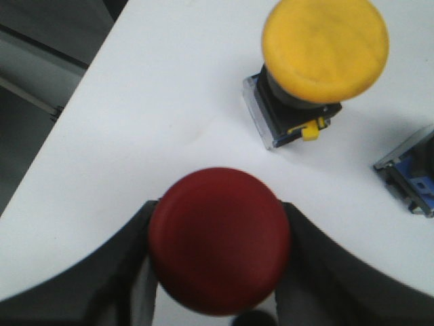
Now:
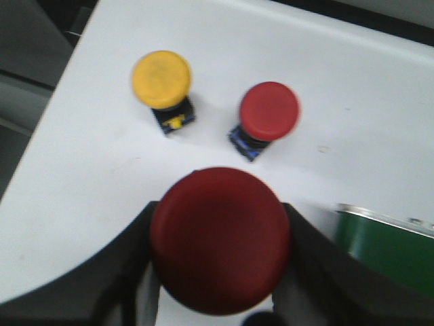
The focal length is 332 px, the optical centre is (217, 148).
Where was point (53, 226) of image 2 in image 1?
hidden
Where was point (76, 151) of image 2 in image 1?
[124, 155]
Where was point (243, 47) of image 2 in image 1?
[403, 18]
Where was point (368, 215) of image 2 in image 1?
out of view
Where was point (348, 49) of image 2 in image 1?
out of view
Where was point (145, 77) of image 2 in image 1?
[298, 35]
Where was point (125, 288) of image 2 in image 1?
on the gripper
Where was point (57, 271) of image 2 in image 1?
out of view
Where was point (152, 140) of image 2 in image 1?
[246, 152]
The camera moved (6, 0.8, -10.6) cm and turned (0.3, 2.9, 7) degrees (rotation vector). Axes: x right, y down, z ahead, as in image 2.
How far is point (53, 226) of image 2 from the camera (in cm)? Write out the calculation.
Match in image 1: hidden, so can't triangulate
Depth ≈ 26.1 cm
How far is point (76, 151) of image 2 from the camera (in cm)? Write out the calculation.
Match in image 1: (124, 155)
Lens distortion: small
Without the rotation = (124, 155) rotated by (-0.3, -2.9, -7) degrees = (107, 169)
Shift in x = 107 − 76 = 31 px
Pixels from centre = 107 − 217 = -110 px
Depth = (focal length × move right − pixels from centre × move ahead) ÷ shift = (332 × 6 − (-110) × (-10.6)) ÷ 31 = (1992 − 1166) ÷ 31 = 826 ÷ 31 = 26.6 cm
